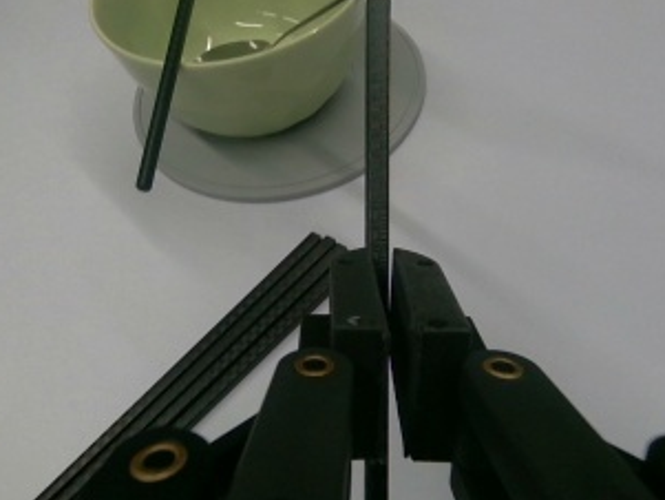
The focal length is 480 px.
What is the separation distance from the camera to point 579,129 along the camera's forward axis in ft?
0.775

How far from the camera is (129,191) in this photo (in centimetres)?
24.0

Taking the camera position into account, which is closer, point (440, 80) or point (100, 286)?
point (100, 286)

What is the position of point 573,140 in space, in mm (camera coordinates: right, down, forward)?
(117, -53, 233)

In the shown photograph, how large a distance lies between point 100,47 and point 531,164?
0.875 feet

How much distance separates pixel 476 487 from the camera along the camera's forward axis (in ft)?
0.212

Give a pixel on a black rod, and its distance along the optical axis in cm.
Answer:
[376,131], 11.6 cm

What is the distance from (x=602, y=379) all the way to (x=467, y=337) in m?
0.135

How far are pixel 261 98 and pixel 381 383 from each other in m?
0.151

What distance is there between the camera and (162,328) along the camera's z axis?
0.201m

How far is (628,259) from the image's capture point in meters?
0.198

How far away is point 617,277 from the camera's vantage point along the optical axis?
195mm

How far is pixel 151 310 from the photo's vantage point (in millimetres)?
205

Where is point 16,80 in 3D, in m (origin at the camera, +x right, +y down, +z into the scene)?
(-0.193, -0.103, 0.291)

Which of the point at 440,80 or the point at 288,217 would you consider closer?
the point at 288,217

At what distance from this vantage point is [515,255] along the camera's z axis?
0.669 ft

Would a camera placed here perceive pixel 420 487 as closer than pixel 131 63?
Yes

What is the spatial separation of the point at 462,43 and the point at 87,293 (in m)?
0.239
